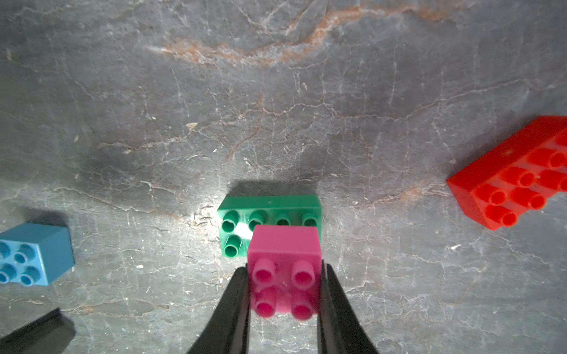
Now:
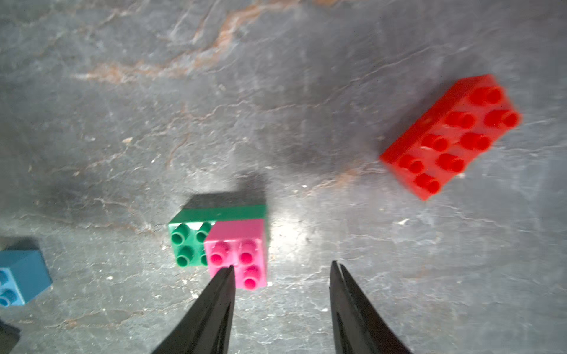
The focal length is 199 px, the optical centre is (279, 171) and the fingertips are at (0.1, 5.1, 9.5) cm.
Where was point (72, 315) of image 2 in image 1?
[89, 301]
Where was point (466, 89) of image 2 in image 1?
[554, 128]
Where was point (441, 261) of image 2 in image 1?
[482, 290]
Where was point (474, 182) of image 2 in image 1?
[531, 218]
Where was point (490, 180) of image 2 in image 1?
[546, 218]
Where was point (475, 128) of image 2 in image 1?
[563, 168]
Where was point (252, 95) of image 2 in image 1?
[334, 99]
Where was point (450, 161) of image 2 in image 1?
[531, 197]
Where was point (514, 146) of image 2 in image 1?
out of view
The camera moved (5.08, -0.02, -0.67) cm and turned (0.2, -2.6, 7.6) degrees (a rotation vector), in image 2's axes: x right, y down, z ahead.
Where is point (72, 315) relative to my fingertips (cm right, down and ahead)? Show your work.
In image 1: (89, 301)
Lens distortion: small
With the camera's turn undone = (89, 301) rotated by (-0.2, 2.6, -7.6) degrees = (123, 319)
Shift in x = 123 - 72 = 51 px
Pixels from centre = 123 - 279 = -156 px
Depth = (focal length * move right - pixels from centre * move ahead) / shift = (199 * 5.08 - (-156) * (-0.67)) / 51 = (1010.92 - 104.52) / 51 = 906.4 / 51 = 17.8 cm
Right of the camera: about -18.6 cm
Down from the camera: about 12.2 cm
From the fingertips = (right, down, depth) - fingertips = (-18.6, 12.2, 17.8) - (0.1, 5.1, 9.5) = (-18.7, 7.1, 8.3) cm
Is that point where the fingertips would close? no
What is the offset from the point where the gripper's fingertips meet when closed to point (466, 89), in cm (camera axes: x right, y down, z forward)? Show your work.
In image 1: (554, 128)
Lens distortion: small
With the camera's turn undone = (554, 128) rotated by (-0.2, 2.6, -7.6) degrees = (573, 87)
Shift in x = 573 - 466 = 107 px
Pixels from centre = 573 - 279 = 294 px
Depth = (focal length * move right - pixels from centre * move ahead) / shift = (199 * 5.08 - 294 * (-0.67)) / 107 = (1010.92 - (-196.98)) / 107 = 1207.9 / 107 = 11.3 cm
Right of the camera: about 10.7 cm
Down from the camera: about -4.3 cm
From the fingertips = (right, down, depth) - fingertips = (10.7, -4.3, 11.3) - (0.1, 5.1, 9.5) = (10.6, -9.4, 1.8) cm
Is that point where the fingertips would close? no
